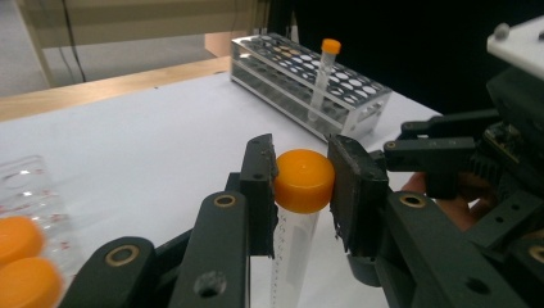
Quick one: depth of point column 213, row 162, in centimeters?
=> It's about 33.5 cm away.
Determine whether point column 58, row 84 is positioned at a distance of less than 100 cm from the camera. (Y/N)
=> N
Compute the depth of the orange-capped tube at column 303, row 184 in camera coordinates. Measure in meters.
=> Its depth is about 0.095 m.
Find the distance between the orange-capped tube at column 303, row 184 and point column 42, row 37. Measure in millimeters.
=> Roughly 1586 mm in a straight line.
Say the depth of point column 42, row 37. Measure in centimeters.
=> About 120.5 cm.
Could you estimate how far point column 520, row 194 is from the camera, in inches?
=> About 4.9 in.
